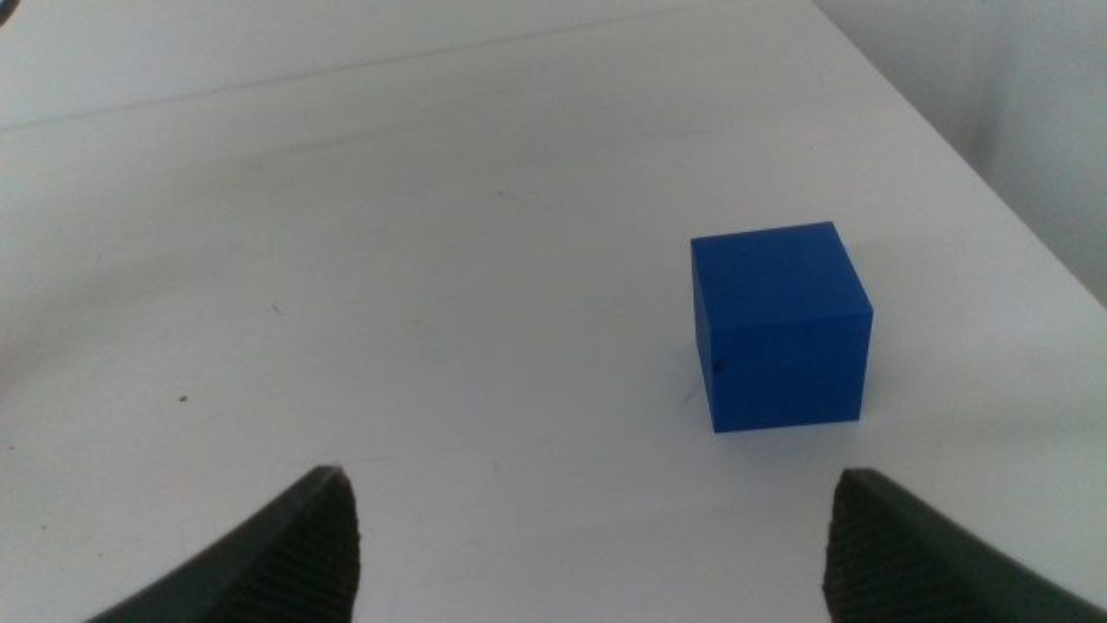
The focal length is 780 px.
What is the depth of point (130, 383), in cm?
35.2
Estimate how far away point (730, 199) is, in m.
0.393
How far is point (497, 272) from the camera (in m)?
0.374
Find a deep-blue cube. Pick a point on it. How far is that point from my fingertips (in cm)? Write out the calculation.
Where the fingertips would meet: pixel (597, 519), depth ≈ 11.9 cm
Deep-blue cube: pixel (782, 301), depth ≈ 25.0 cm
Forward = object depth - fingertip depth = 25.0 - 11.9 = 13.1 cm
Right of the fingertips ≈ 6.7 cm
Down from the fingertips ≈ -3.4 cm
Distance = √(forward² + right² + down²) = √(13.1² + 6.7² + (-3.4)²) = 15.1 cm
